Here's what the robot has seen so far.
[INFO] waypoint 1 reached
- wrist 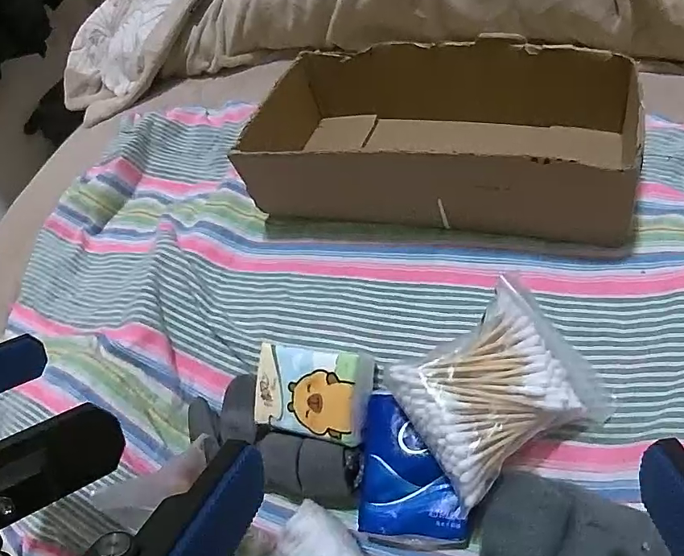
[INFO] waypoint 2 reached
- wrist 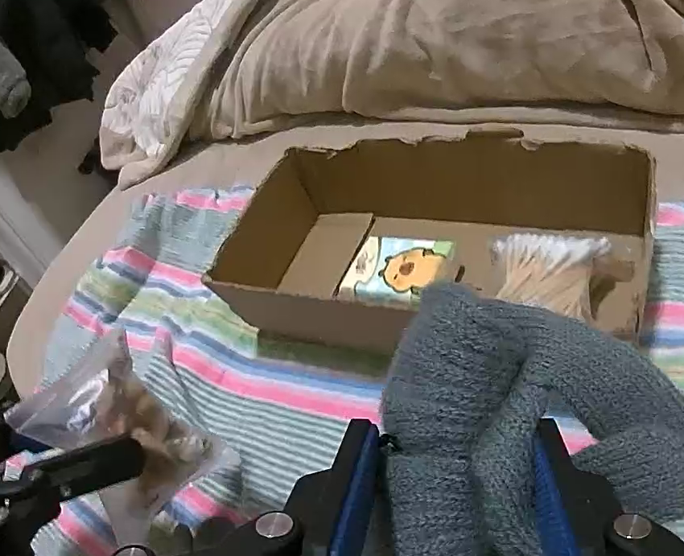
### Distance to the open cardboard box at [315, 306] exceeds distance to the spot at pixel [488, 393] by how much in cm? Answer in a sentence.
The open cardboard box at [315, 306] sits 15.2 centimetres further back.

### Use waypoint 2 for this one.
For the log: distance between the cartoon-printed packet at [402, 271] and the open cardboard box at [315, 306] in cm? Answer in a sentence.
It comes to 6.2 centimetres.

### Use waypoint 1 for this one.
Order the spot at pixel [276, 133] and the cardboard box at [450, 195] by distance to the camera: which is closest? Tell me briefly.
The cardboard box at [450, 195], it seems.

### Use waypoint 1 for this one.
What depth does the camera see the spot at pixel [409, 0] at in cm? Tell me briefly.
48.2 centimetres, roughly.

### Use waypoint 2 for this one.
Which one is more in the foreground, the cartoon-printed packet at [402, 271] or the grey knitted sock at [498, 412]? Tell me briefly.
The grey knitted sock, I think.

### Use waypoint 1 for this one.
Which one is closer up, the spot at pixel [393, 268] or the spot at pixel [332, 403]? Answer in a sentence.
The nearer one is the spot at pixel [332, 403].

